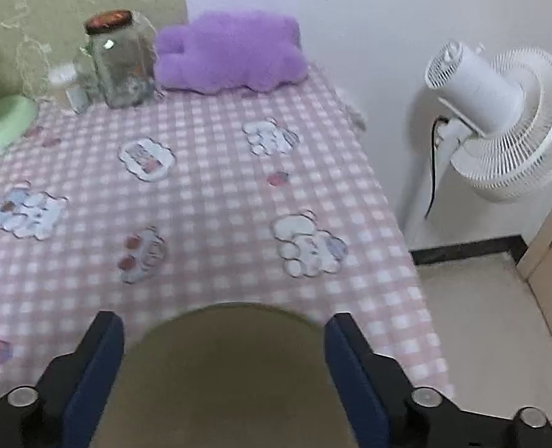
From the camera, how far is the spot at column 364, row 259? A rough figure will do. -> about 0.36m
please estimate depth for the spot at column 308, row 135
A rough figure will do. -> about 0.49m
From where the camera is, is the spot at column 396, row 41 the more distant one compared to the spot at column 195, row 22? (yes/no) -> yes
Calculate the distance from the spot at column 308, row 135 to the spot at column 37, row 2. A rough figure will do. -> about 0.49m
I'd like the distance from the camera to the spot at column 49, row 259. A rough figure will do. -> about 0.35m
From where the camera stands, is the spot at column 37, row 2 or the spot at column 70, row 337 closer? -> the spot at column 70, row 337
